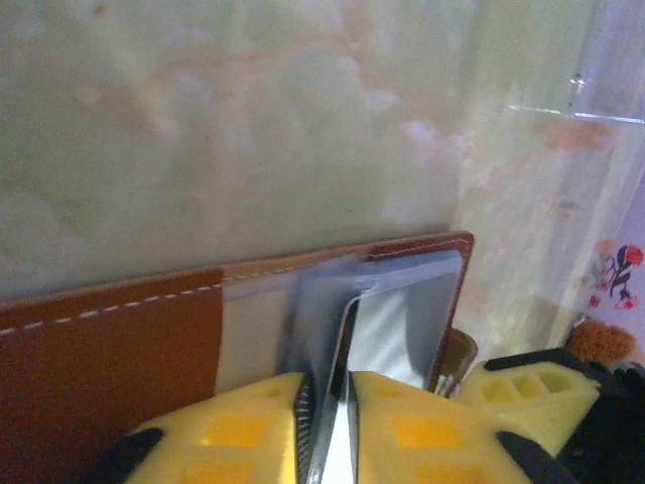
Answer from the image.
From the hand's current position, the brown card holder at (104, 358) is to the left.
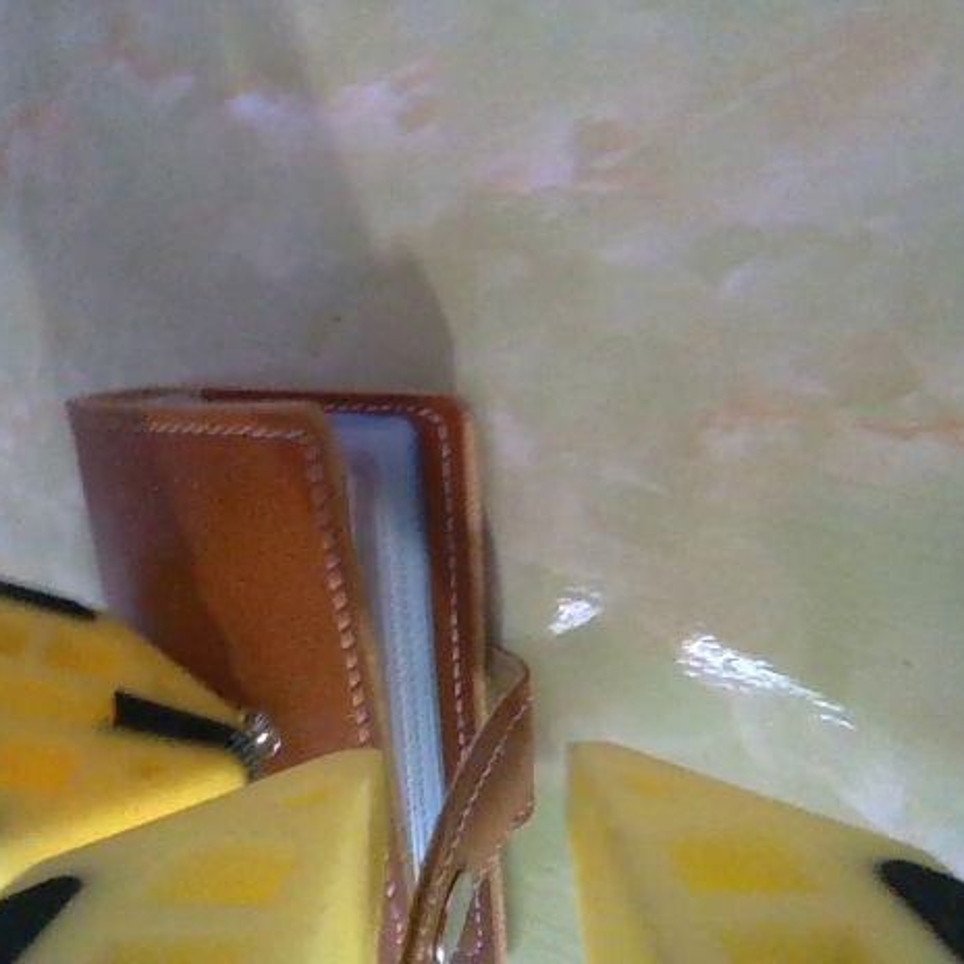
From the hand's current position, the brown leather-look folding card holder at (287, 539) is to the left.
